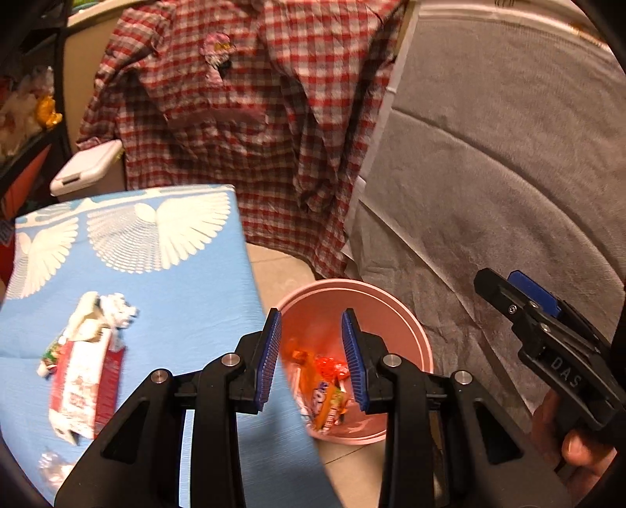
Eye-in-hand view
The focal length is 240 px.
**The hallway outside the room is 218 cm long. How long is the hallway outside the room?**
The hallway is 218 cm long.

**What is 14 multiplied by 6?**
14 multiplied by 6 is 84.

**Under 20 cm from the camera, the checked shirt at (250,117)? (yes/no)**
no

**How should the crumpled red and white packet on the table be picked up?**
Grip it gently around the middle.

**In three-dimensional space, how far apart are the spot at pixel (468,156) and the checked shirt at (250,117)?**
46.0 cm

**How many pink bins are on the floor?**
There is one pink bin on the floor.

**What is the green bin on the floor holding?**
The bin is pink rather than green, and it holds some colorful wrappers.

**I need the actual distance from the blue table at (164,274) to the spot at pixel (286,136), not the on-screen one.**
39.4 cm

